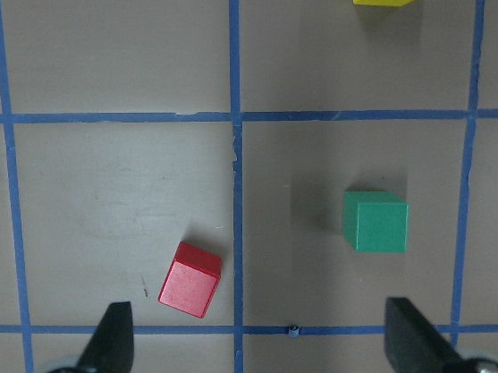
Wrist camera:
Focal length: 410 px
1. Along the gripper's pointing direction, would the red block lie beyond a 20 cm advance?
yes
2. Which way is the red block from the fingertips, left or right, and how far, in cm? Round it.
Something like 4 cm to the left.
